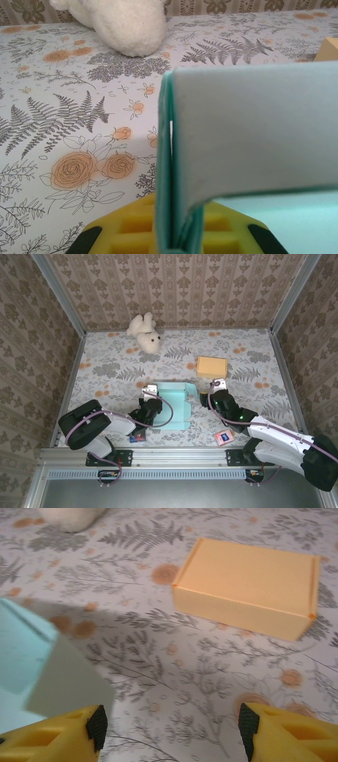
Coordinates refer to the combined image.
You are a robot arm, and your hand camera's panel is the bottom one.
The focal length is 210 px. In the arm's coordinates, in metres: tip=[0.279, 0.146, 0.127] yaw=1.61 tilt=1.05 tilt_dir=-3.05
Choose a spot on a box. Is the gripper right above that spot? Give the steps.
Box: at (21, 645)
Where the gripper would land: (184, 745)
Gap right in the picture ≈ -0.099 m
Gap up in the picture ≈ 0.048 m
Picture right, in the arm's axes = (cos(yaw), sin(yaw)) = (cos(1.61), sin(1.61)) = (-0.039, 0.999)
Picture up, in the arm's axes = (-sin(yaw), cos(yaw)) = (-0.999, -0.039)
Move = gap right · picture right + gap up · picture up = -0.099 · (-0.039, 0.999) + 0.048 · (-0.999, -0.039) = (-0.044, -0.101) m
Goal = tip + move = (0.279, 0.146) + (-0.044, -0.101) = (0.235, 0.045) m
Distance to move = √((-0.044)² + (-0.101)²) = 0.110 m
Lined up (within 0.02 m)? 0.110 ≥ 0.02, so no
